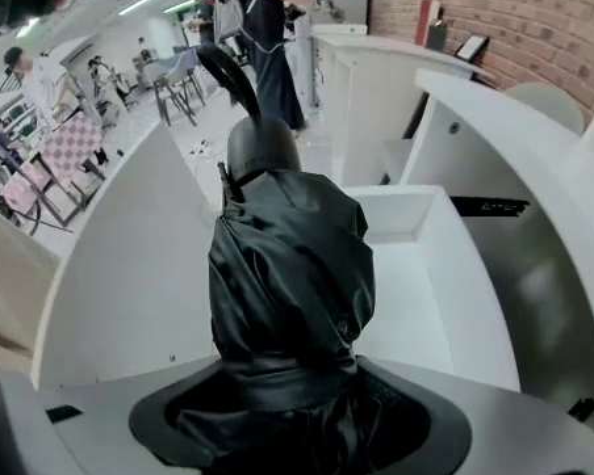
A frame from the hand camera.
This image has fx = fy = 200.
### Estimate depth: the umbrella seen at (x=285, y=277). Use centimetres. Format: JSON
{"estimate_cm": 7.5}

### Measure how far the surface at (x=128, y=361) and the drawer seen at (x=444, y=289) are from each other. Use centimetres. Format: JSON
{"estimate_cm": 31.1}

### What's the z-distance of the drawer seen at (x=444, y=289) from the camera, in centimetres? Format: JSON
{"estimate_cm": 19.6}

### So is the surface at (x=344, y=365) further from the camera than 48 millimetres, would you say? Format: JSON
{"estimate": true}

